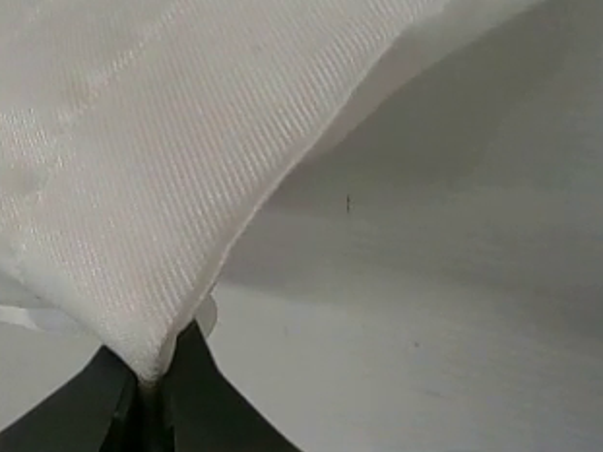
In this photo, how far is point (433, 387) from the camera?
286 millimetres

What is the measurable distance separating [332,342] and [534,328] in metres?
0.08

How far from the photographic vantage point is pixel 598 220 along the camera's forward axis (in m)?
0.24

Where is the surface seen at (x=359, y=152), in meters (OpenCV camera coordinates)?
(0.019, -0.025, 0.268)

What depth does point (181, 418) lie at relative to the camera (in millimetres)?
89

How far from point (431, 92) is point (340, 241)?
0.07 meters

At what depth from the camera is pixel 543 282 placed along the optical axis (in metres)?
0.25

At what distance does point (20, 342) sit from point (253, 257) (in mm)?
172

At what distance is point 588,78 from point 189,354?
0.531 ft

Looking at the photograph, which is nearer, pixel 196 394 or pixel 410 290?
pixel 196 394

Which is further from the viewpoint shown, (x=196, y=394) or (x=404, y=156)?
(x=404, y=156)

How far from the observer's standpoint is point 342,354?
0.984ft

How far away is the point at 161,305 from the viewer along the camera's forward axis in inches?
4.35

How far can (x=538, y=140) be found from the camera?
9.46 inches

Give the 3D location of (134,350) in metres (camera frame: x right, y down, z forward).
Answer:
(-0.025, 0.019, 0.112)

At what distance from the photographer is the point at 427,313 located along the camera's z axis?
0.28 metres

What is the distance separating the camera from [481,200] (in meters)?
0.25

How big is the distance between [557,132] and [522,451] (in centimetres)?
11.4

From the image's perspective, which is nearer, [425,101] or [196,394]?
[196,394]

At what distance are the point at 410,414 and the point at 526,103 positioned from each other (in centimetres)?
12.4

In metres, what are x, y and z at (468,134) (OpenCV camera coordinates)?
(0.052, -0.029, 0.249)
